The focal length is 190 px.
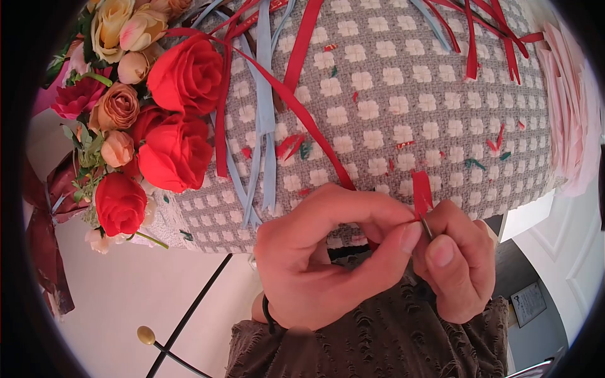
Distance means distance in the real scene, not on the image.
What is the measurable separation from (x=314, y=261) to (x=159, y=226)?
0.776 feet

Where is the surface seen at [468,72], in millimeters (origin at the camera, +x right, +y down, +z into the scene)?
(102, -78, 84)

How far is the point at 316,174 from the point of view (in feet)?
0.447

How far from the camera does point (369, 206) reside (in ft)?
0.274

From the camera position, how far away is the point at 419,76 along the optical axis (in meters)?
0.098

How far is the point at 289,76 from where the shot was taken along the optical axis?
11.0cm

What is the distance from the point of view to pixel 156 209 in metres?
0.192

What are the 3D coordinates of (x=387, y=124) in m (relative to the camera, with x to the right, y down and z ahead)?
(0.045, -0.041, 0.116)

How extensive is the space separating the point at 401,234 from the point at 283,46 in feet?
0.435

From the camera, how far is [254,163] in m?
0.134

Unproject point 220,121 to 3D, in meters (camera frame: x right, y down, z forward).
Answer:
(-0.072, -0.049, 0.124)

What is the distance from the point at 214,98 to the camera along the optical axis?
4.39 inches

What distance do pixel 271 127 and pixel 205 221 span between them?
0.412ft

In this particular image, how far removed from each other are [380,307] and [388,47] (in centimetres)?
29.3

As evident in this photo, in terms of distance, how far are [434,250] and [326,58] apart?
128 millimetres

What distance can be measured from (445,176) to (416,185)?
6.5 centimetres

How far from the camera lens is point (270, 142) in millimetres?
127

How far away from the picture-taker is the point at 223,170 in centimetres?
13.9
